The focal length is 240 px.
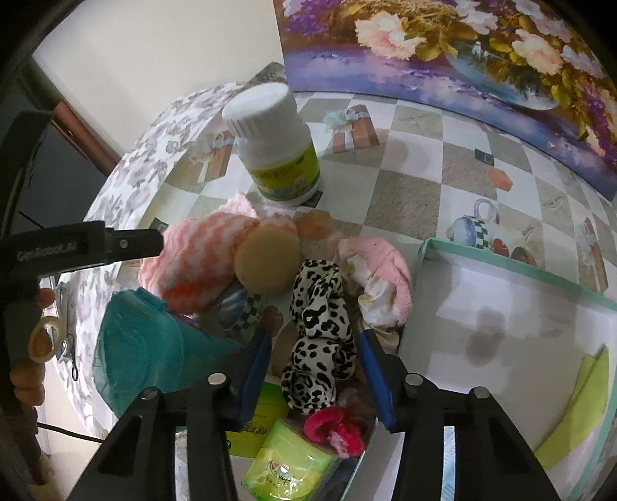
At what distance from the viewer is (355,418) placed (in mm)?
122

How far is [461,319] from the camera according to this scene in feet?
0.475

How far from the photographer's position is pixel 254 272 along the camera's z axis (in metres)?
0.156

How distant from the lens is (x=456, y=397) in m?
0.063

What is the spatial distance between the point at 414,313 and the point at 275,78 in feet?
1.366

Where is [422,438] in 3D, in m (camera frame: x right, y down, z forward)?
(0.030, 0.045, 0.047)

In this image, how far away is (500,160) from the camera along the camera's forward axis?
181 mm

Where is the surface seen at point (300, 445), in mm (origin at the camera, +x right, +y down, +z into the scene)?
(-6, 98, 107)

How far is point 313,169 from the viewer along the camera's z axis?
0.180 meters

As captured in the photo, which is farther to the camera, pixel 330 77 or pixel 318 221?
pixel 330 77

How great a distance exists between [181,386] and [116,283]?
0.639ft

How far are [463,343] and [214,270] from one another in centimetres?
18.4

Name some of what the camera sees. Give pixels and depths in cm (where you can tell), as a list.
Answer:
- green cloth (579,401)
- pink scrunchie (336,428): 11.0 cm
- white bottle (276,143): 14.0 cm
- white tray (501,324): 13.5 cm
- flower painting (463,58)
- leopard-print scrunchie (320,332): 11.7 cm

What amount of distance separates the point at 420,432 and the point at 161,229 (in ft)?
0.928

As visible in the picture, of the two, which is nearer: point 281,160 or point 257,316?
point 281,160

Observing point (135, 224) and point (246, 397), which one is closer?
point (246, 397)

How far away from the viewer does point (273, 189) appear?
180 mm

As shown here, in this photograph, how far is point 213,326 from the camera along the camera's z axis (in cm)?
18.5
